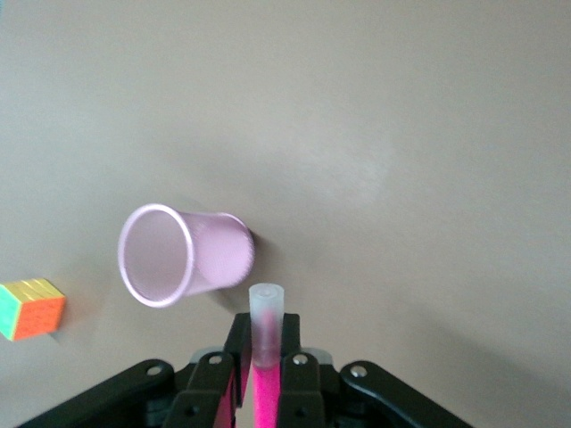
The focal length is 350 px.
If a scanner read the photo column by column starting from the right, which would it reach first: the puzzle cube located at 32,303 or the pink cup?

the pink cup

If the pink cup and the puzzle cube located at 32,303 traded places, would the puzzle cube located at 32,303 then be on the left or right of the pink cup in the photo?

right

